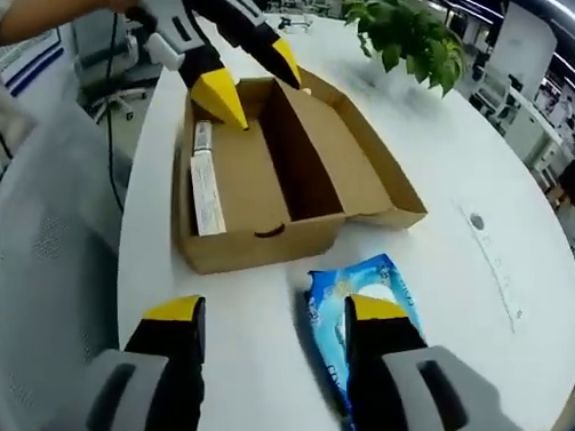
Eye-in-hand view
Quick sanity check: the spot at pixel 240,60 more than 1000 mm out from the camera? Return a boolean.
False
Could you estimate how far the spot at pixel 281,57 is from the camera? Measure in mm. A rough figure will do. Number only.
174
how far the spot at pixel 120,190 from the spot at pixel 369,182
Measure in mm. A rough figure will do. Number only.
404
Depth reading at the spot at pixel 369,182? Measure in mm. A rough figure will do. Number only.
341
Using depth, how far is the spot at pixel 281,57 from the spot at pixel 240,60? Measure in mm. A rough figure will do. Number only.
573
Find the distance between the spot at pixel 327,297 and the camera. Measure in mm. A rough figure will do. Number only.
232
